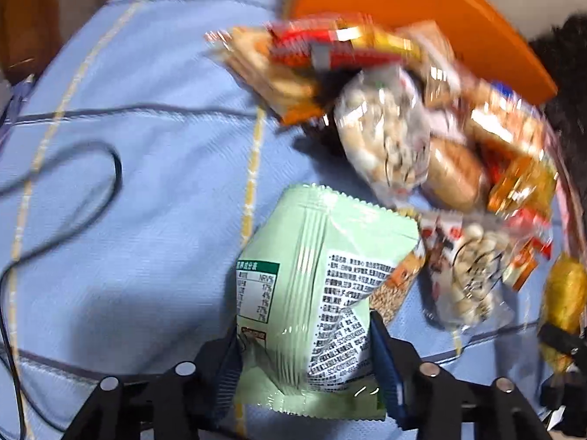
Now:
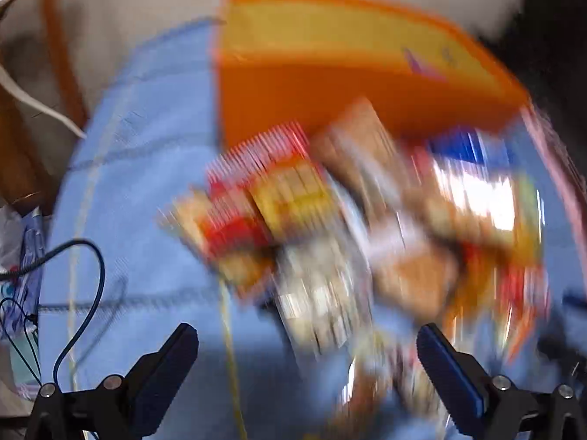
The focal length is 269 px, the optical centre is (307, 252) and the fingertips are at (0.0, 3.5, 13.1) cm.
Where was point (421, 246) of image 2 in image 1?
[463, 145]
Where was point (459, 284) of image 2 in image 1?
[489, 189]
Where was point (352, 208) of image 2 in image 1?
[413, 88]
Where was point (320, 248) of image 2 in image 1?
[386, 93]
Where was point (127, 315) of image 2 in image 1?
[132, 118]
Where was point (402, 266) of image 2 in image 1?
[448, 149]
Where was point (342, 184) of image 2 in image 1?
[406, 70]
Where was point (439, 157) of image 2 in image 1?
[490, 84]
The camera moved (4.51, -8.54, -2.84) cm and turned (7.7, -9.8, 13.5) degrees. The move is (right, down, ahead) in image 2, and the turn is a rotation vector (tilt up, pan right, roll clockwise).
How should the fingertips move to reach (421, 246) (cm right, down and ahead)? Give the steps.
Same point in image 1: (463, 145)
Lens distortion: too large to triangulate
Estimated depth ≈ 18.4 cm
Right of the camera ≈ 8.3 cm
Down from the camera ≈ -0.4 cm
Offset = (right, down, depth) − fingertips = (8.3, -0.4, 18.4) − (0.0, 3.5, 13.1) = (8.3, -3.9, 5.3) cm
Would closing now pinch that exact spot? no
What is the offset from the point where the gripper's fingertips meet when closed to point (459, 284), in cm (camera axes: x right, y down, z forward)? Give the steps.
Same point in image 1: (489, 189)
Lens distortion: too large to triangulate
Estimated depth ≈ 18.4 cm
Right of the camera ≈ 11.8 cm
Down from the camera ≈ 2.4 cm
Offset = (right, down, depth) − fingertips = (11.8, 2.4, 18.4) − (0.0, 3.5, 13.1) = (11.8, -1.1, 5.3) cm
Would closing now pinch that exact spot? no
